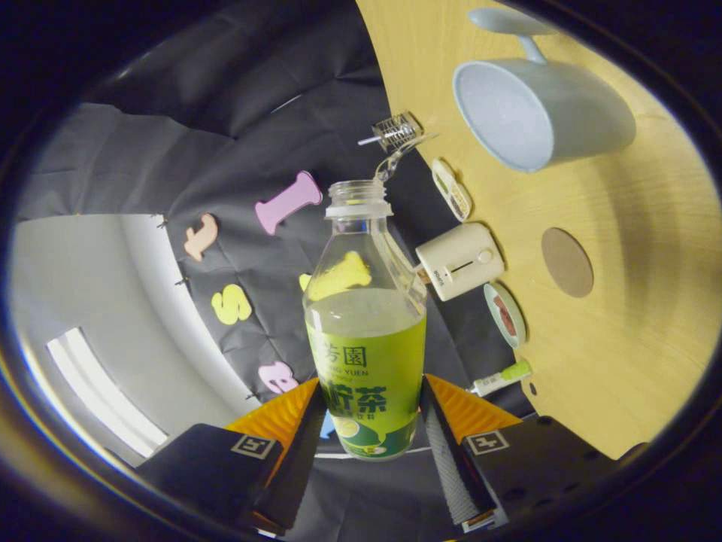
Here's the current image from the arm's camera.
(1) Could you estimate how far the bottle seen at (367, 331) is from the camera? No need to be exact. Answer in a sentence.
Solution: That's 9 cm.
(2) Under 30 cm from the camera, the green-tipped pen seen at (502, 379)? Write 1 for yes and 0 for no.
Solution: 0
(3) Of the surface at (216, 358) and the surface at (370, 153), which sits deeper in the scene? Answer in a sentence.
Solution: The surface at (216, 358), it's more distant.
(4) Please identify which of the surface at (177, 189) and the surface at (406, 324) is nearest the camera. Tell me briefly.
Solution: Should be the surface at (406, 324).
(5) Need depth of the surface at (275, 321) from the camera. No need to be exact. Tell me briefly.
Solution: 92 cm.
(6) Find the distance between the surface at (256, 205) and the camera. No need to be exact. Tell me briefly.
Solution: About 88 cm from the camera.
